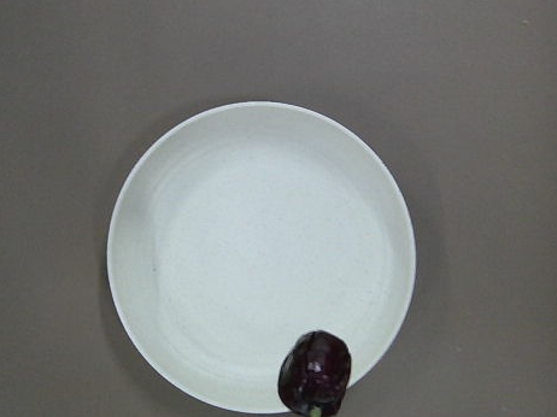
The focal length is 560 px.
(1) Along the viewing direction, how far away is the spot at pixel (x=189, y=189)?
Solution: About 0.377m.
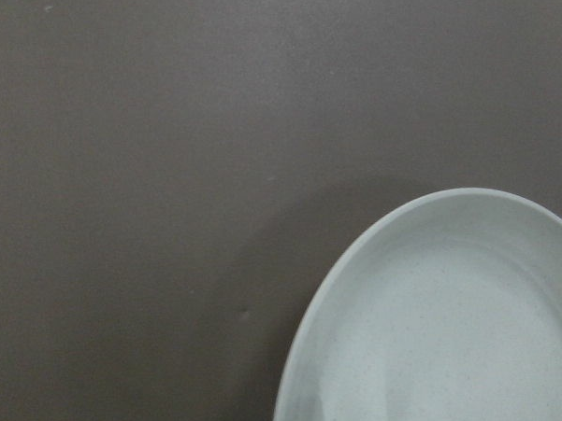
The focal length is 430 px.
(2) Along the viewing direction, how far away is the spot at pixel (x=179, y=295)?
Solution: About 0.154m.
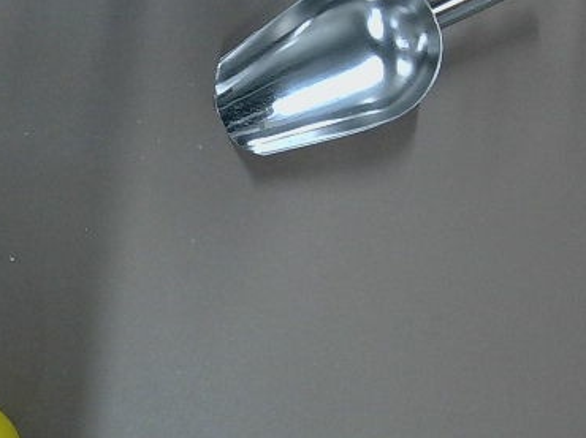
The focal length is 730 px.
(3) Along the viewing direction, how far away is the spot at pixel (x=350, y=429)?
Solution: About 0.495m.
